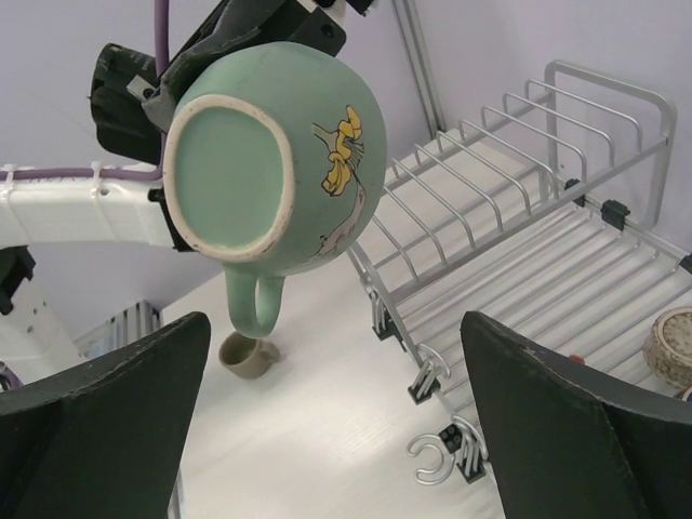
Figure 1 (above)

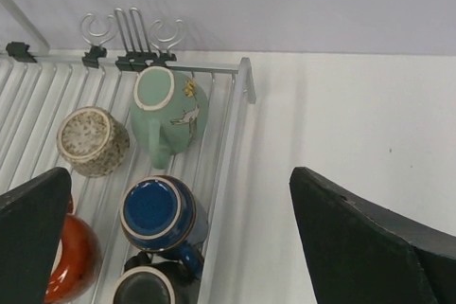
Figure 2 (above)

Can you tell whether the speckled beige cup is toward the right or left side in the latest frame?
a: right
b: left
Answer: b
